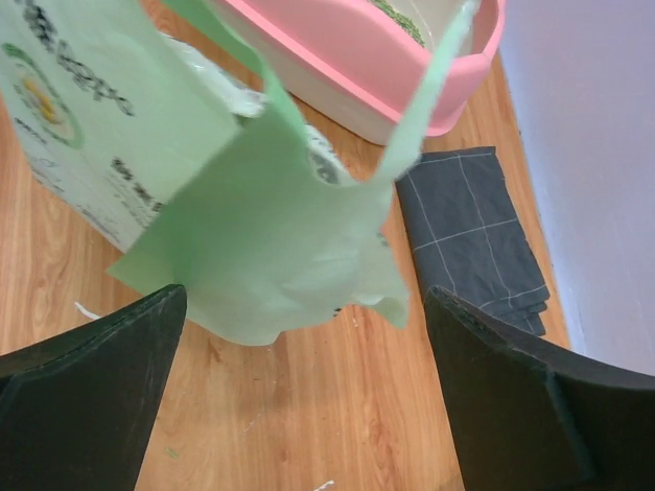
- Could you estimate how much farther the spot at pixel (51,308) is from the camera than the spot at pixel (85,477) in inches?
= 8.5
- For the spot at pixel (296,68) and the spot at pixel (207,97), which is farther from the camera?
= spot at pixel (296,68)
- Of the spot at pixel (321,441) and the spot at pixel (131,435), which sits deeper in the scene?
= spot at pixel (321,441)
